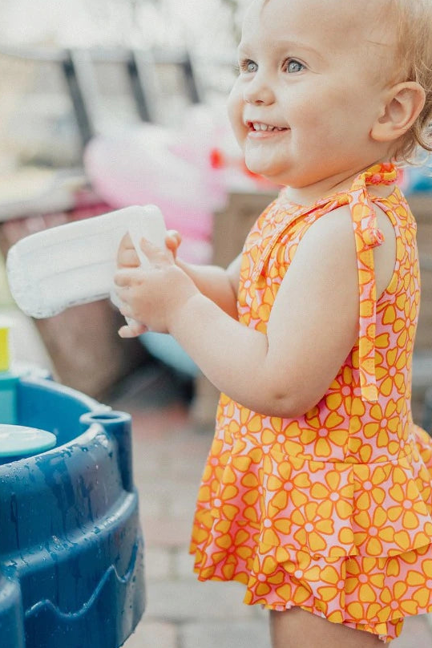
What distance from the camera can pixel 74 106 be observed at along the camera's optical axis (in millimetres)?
5167

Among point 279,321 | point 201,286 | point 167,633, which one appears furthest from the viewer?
point 167,633

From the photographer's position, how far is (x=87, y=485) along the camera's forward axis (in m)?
1.07

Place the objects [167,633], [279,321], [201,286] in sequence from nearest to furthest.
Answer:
[279,321] < [201,286] < [167,633]

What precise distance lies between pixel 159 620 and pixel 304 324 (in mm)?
1289

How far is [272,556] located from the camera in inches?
45.2

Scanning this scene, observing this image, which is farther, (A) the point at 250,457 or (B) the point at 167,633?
(B) the point at 167,633

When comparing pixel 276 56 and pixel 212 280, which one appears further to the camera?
pixel 212 280

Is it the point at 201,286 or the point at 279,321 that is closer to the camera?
the point at 279,321

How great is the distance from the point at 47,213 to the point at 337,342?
3109 millimetres

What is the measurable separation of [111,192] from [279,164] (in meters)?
3.13

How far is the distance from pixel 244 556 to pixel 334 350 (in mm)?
321

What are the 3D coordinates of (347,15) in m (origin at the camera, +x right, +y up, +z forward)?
(0.14, 0.32, 1.09)

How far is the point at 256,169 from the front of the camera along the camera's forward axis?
1.18 metres

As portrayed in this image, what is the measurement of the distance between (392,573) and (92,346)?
293 cm

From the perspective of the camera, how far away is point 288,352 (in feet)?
3.50

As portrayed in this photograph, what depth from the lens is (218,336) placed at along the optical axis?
112 centimetres

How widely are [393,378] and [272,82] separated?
14.1 inches

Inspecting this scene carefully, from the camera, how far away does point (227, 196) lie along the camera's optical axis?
359 centimetres

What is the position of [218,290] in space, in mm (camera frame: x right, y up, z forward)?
(3, 43, 1338)

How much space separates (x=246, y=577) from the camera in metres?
1.24

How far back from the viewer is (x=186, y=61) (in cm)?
578

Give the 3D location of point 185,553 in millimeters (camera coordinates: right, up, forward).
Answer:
(-78, -586, 2554)
